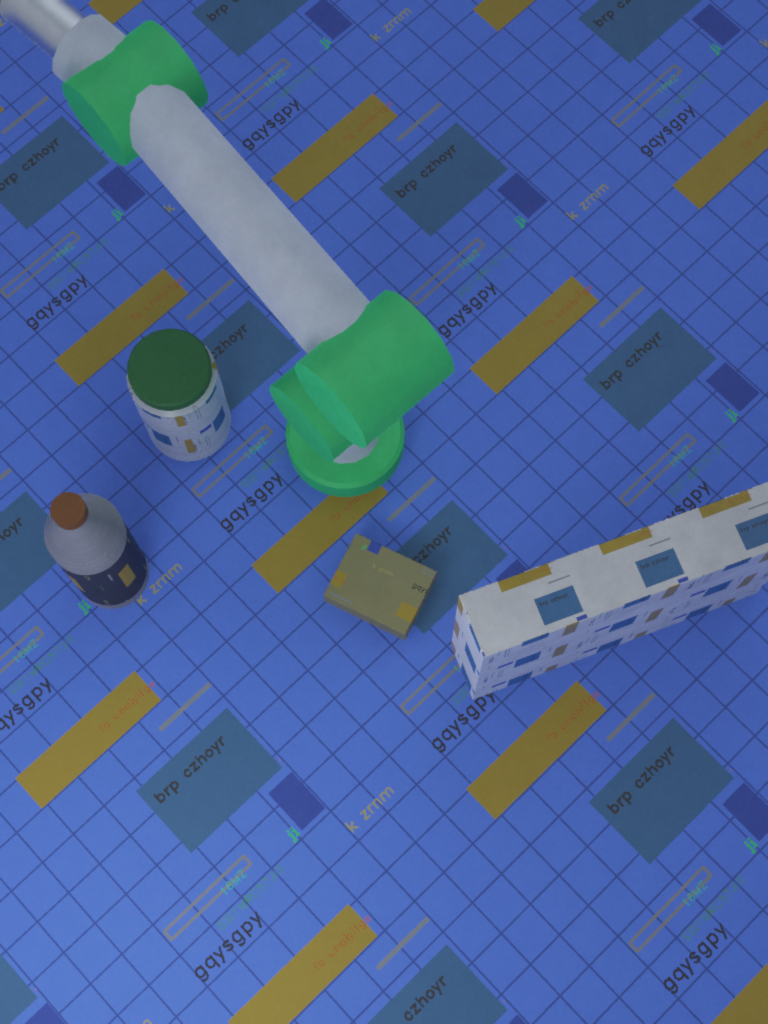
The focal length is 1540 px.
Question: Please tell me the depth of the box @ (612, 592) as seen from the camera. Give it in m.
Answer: Approximately 1.29 metres.

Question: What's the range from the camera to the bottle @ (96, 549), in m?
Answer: Roughly 1.34 metres.

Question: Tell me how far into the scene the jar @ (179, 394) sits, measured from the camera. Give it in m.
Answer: Close to 1.40 metres.

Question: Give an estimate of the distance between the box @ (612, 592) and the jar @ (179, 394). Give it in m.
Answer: Close to 0.43 metres.

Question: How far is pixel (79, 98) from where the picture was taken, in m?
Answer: Close to 1.35 metres.

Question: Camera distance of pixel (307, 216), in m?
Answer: The camera is 1.62 metres from pixel (307, 216).

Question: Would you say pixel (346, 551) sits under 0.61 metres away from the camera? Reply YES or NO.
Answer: NO

